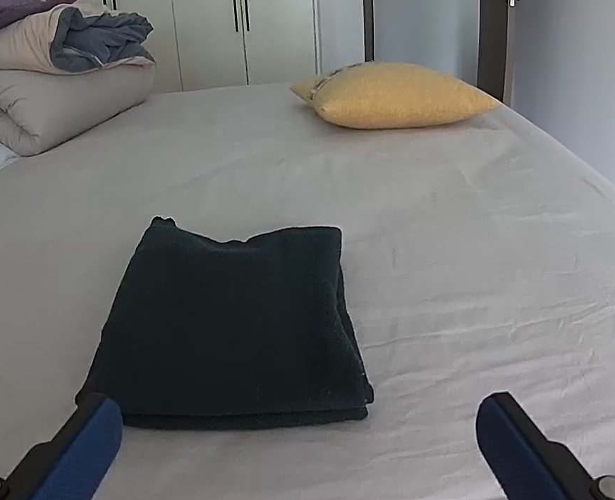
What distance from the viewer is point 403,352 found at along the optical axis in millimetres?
387

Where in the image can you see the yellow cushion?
(399, 94)

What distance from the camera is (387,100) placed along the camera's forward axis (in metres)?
0.906

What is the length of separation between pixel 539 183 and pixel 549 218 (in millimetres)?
149

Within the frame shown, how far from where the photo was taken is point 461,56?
3457 millimetres

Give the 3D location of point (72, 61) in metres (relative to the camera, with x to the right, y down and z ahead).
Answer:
(-0.671, -0.554, 1.049)

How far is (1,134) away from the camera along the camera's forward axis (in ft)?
3.409

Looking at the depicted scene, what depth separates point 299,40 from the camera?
232.9 cm

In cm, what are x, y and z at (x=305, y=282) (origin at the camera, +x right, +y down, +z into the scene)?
(-0.2, 3.0, 40.6)

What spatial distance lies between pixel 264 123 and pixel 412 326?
2.660ft

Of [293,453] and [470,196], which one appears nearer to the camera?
[293,453]

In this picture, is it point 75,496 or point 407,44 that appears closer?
point 75,496

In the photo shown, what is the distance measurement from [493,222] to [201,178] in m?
0.512

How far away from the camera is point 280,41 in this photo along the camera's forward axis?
2.307 metres

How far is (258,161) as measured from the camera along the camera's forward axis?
2.769 ft

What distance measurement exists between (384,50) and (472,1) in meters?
0.978

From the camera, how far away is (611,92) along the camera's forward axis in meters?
1.588

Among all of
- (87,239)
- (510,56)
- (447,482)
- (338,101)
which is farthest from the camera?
(510,56)
